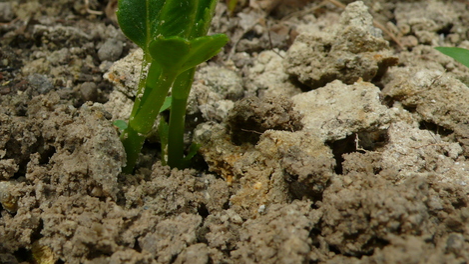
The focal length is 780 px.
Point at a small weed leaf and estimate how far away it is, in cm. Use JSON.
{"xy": [143, 6], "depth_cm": 25.4}
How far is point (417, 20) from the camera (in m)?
0.337
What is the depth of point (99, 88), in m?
0.302
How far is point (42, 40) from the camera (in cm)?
31.9
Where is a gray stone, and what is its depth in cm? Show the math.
Pixel: (340, 51)
Edge pixels: (286, 68), (383, 38)
Apparent size = sqrt((383 - 286)^2 + (68 - 38)^2) = 102 px
Actual size: about 3.9 cm
Distance from the camera = focal length * actual size / apparent size = 780 * 3.9 / 102 = 29.8 cm
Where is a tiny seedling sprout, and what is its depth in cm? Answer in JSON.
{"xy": [170, 48], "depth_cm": 23.1}
